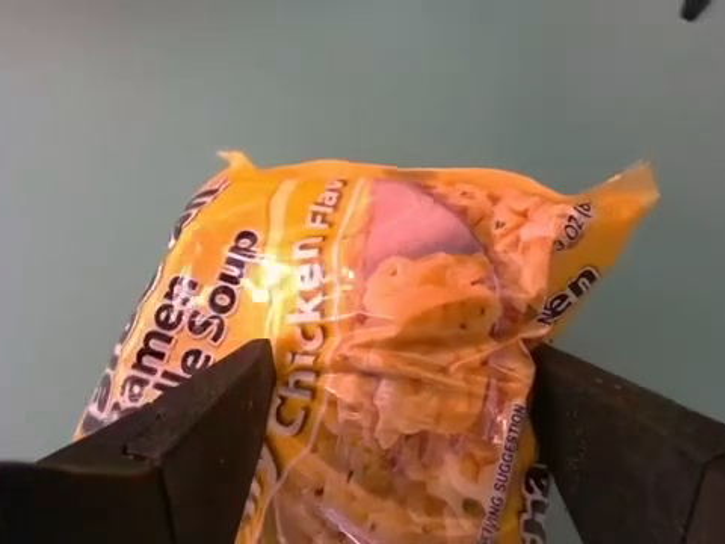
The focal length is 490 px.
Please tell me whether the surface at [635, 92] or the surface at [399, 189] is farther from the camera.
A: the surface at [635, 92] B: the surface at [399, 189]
A

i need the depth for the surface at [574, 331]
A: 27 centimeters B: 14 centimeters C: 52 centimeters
B

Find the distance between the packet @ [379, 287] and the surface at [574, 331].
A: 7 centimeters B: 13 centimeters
A

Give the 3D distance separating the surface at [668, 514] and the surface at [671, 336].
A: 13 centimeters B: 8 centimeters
B

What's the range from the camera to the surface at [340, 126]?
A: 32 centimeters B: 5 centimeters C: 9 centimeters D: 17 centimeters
D

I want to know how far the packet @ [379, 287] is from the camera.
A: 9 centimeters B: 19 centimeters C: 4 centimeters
A

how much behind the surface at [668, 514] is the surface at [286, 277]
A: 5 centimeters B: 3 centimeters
B

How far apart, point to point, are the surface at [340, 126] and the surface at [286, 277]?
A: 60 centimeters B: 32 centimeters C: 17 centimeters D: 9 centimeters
D

